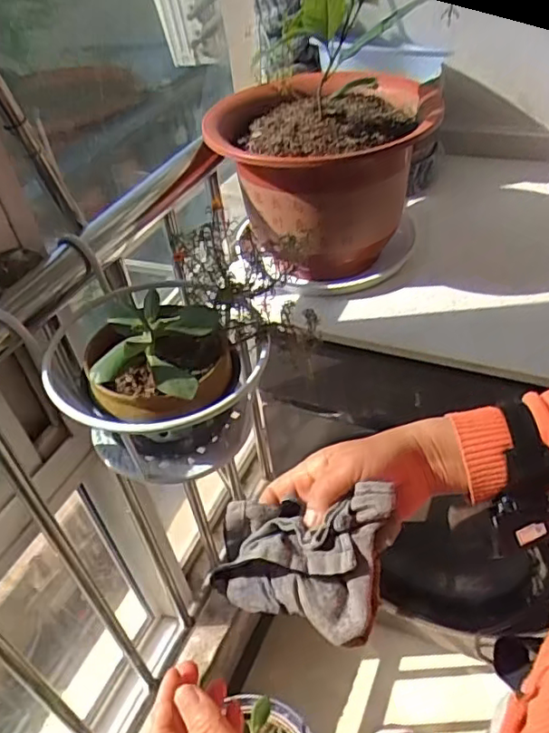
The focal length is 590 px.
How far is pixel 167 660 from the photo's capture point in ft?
3.529

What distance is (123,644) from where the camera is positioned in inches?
39.38

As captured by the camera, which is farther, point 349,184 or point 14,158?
point 349,184

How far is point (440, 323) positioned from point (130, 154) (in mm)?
563

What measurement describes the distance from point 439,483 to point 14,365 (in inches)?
19.39

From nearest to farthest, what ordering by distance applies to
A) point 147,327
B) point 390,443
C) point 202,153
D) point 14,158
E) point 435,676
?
point 390,443 → point 147,327 → point 14,158 → point 202,153 → point 435,676

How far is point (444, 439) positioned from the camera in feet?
1.497

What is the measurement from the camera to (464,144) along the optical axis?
1.042 meters

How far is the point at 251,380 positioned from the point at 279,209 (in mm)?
295

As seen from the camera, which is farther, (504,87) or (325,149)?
(504,87)

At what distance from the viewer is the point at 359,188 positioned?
0.732 meters

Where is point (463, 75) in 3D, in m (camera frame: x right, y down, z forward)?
(0.314, -0.484, 0.980)

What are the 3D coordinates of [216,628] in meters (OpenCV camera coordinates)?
(-0.114, 0.518, 1.163)

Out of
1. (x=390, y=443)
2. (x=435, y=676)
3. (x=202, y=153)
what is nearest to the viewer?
(x=390, y=443)

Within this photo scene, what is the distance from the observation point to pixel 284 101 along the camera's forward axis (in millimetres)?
883

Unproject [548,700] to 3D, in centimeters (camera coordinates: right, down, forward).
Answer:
(15.5, 19.0, 33.5)

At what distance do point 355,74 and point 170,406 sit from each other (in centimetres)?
64.7

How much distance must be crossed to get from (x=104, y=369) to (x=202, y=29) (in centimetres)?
107.6

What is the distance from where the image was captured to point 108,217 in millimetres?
670

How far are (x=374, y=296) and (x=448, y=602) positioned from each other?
2.087ft

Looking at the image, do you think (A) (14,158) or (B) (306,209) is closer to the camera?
(A) (14,158)

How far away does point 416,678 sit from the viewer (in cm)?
126.2

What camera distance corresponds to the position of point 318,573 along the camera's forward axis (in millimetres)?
393
